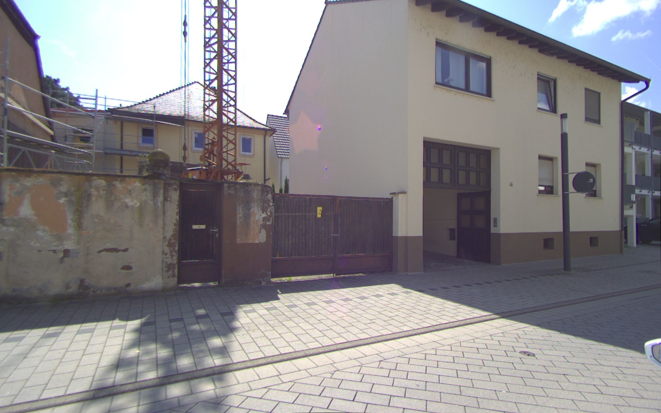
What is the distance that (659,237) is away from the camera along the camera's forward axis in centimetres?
1826

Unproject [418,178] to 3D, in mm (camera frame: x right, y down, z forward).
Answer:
(2359, -813, 9381)

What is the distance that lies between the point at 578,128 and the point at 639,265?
532 centimetres

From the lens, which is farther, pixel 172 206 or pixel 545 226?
pixel 545 226

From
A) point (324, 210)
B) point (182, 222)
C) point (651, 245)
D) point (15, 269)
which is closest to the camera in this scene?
point (15, 269)

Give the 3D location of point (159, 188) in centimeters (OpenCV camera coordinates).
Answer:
(-335, -37, 654)

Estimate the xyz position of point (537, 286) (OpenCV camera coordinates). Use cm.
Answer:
(454, 166, 755)

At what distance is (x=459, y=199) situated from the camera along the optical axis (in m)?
12.5

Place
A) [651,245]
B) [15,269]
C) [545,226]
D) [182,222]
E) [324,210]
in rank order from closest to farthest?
[15,269]
[182,222]
[324,210]
[545,226]
[651,245]

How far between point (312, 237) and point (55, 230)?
16.2 ft

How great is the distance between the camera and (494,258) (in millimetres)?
10984

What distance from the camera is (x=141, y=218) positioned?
636cm

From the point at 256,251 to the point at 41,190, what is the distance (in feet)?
12.5

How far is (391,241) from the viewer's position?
362 inches

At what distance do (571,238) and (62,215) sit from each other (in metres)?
15.5

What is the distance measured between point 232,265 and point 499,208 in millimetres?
8519

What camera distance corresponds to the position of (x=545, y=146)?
1218cm

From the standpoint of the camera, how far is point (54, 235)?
5752mm

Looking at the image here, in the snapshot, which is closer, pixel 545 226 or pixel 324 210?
pixel 324 210

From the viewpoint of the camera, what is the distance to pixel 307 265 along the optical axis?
8.28 m

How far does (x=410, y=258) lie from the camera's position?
921 cm

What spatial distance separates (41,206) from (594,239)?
57.3ft

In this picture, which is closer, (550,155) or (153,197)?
(153,197)
